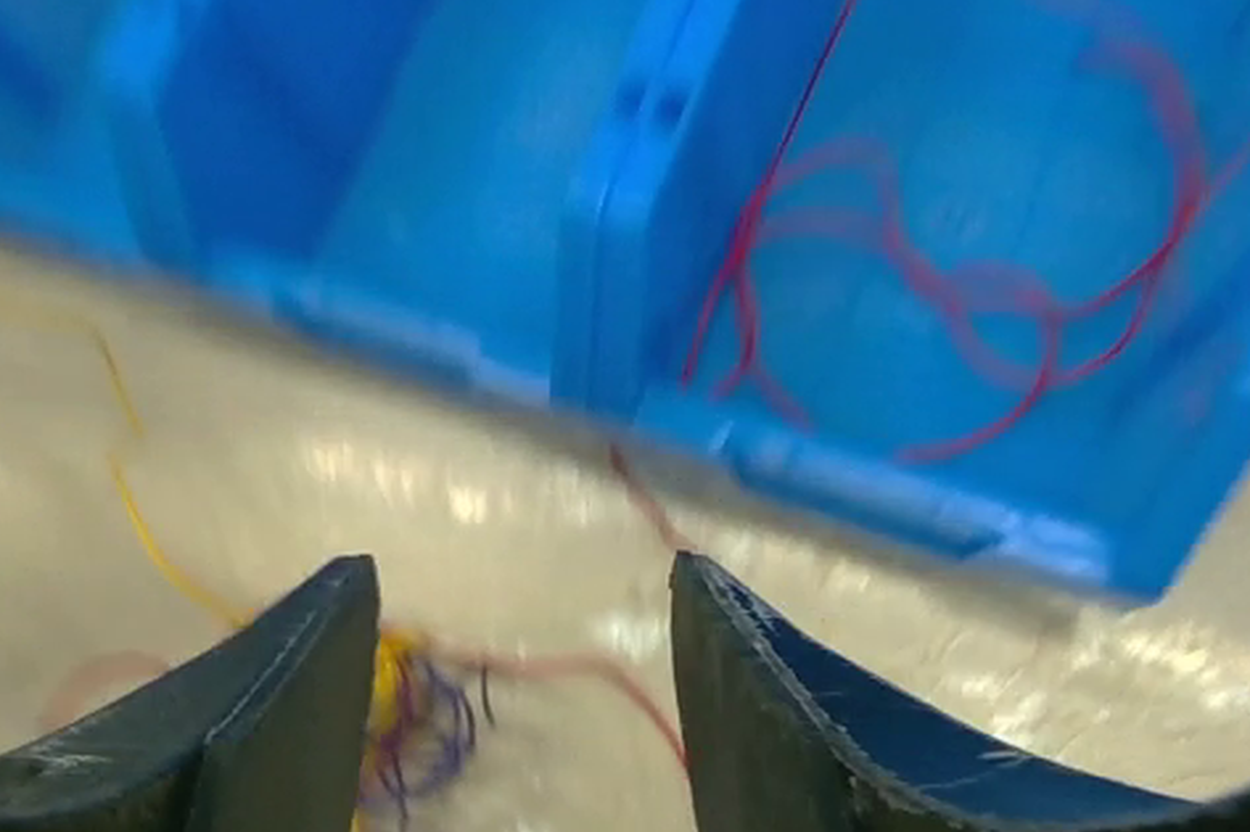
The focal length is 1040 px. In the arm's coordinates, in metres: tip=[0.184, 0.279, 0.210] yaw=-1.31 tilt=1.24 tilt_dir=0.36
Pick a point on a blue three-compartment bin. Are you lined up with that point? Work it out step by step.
Blue three-compartment bin: at (429, 80)
Going straight down, the gripper lands at: (693, 713)
Offset right in the image ≈ -0.085 m
Offset up in the image ≈ 0.239 m
Image right, in the arm's axes = (cos(yaw), sin(yaw)) = (cos(-1.31), sin(-1.31)) = (0.258, -0.966)
Image up, in the arm's axes = (-sin(yaw), cos(yaw)) = (0.966, 0.258)
Move = offset right * image right + offset up * image up = -0.085 * (0.258, -0.966) + 0.239 * (0.966, 0.258) = (0.209, 0.144) m
Goal = tip + move = (0.184, 0.279) + (0.209, 0.144) = (0.393, 0.423) m
Distance to move = sqrt(0.209^2 + 0.144^2) = 0.254 m
Lined up (within 0.02 m)? 0.254 >= 0.02, so no
